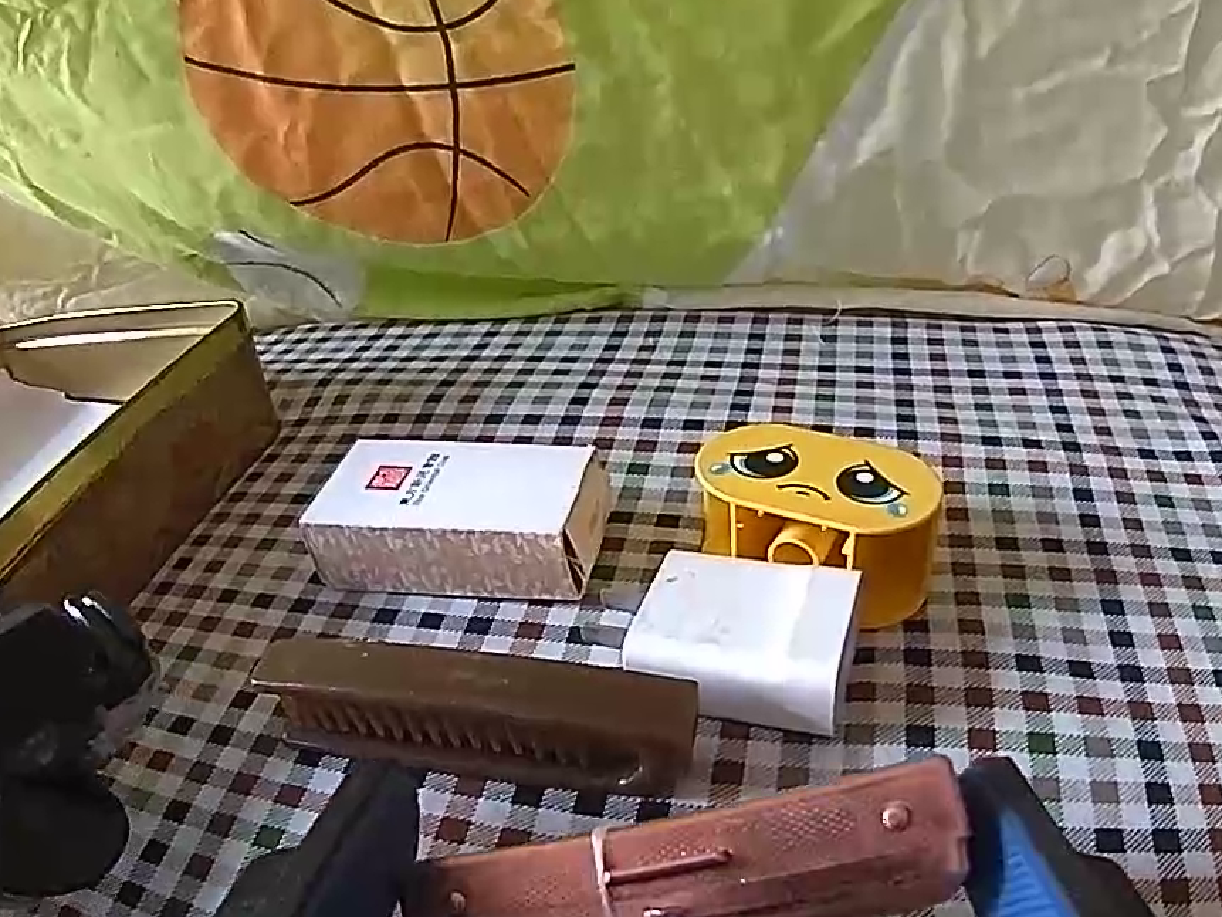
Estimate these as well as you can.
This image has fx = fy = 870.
the white charger located at (760, 638) width estimate (metres) = 0.048
which farther the brown comb located at (437, 709) or the yellow crying-face block located at (784, 490) = yellow crying-face block
